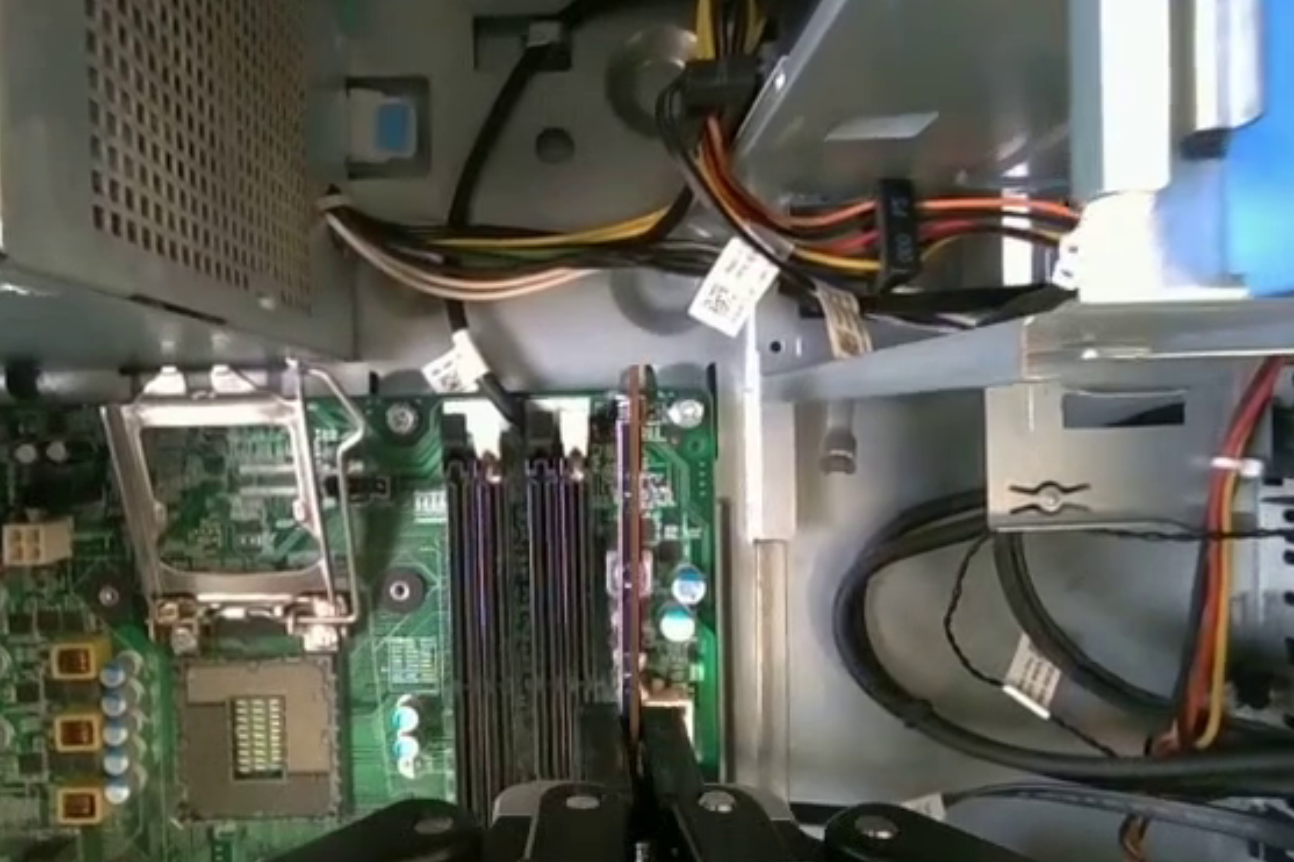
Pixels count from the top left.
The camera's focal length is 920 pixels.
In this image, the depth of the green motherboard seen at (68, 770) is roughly 233 mm.
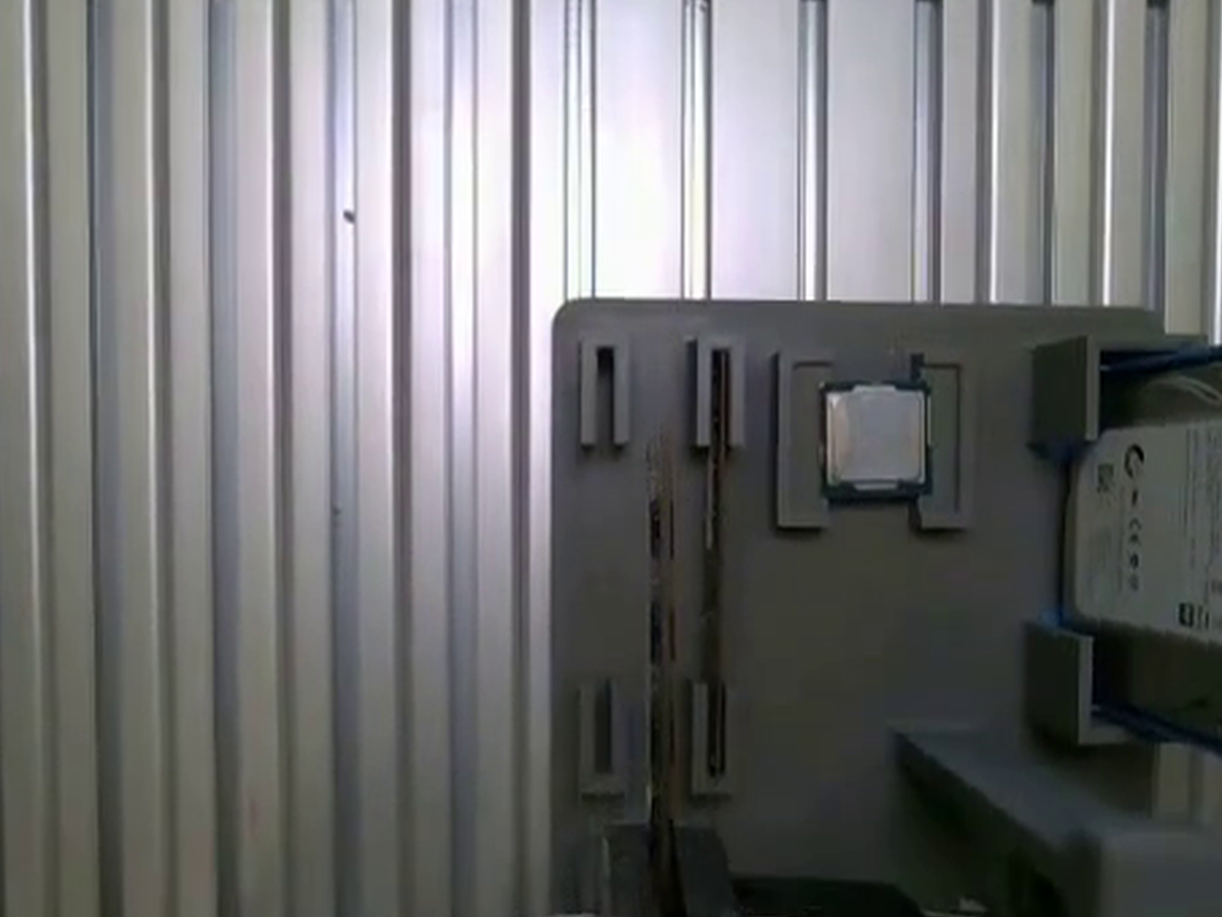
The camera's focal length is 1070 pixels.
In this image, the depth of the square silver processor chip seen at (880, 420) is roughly 341 mm.
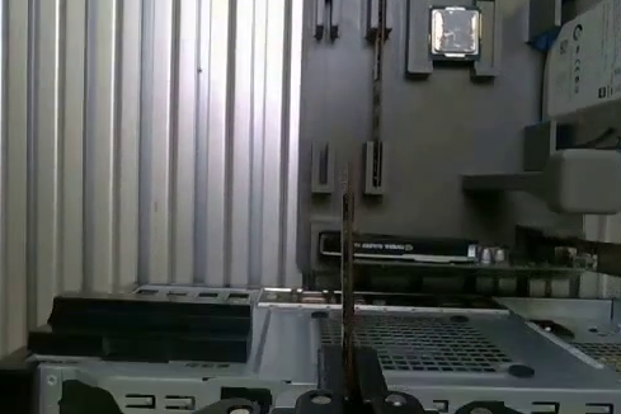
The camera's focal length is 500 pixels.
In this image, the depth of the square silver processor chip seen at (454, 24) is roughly 338 mm.
